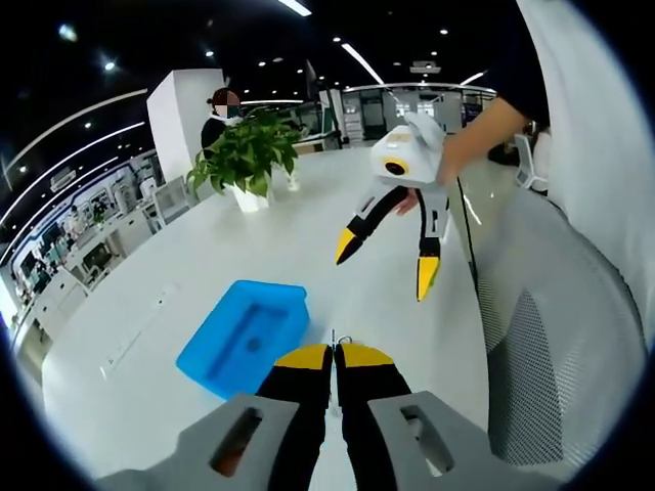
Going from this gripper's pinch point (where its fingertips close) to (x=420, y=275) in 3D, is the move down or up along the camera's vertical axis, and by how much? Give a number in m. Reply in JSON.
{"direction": "up", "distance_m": 0.028}

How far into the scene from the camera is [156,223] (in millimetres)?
1938

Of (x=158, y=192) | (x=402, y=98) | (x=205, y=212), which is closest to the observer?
(x=205, y=212)

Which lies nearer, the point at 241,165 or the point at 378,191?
the point at 378,191

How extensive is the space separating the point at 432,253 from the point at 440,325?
10.2 centimetres

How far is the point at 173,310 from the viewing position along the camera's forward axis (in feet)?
1.098

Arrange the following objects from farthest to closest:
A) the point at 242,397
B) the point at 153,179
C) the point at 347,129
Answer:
the point at 347,129 → the point at 153,179 → the point at 242,397

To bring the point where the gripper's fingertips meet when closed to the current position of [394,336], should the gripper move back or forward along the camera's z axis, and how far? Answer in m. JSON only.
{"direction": "forward", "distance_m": 0.128}

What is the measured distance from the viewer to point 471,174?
121.59 inches

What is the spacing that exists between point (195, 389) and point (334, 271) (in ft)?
0.959

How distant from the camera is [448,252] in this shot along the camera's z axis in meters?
0.357

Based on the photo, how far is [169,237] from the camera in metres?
0.697

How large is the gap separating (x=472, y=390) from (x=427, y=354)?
0.241 feet

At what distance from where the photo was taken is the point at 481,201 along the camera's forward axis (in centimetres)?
218.9

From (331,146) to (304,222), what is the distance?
1.875m

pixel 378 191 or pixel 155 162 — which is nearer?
pixel 378 191

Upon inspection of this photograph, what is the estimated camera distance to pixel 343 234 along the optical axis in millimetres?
283

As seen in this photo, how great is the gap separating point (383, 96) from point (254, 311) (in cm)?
638.0

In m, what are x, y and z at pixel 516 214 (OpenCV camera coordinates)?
(0.270, -0.048, 0.227)

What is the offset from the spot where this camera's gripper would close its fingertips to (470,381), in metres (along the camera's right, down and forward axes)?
(0.147, 0.087, 0.049)

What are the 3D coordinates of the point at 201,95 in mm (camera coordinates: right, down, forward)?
(-1956, -2264, 2189)

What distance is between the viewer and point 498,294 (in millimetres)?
239

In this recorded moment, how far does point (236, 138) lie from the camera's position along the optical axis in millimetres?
555

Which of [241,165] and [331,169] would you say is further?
[331,169]

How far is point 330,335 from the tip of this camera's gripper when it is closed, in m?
0.157

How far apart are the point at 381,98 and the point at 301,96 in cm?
218.8

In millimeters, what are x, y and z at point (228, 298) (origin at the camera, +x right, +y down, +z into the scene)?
(-148, 74, 280)
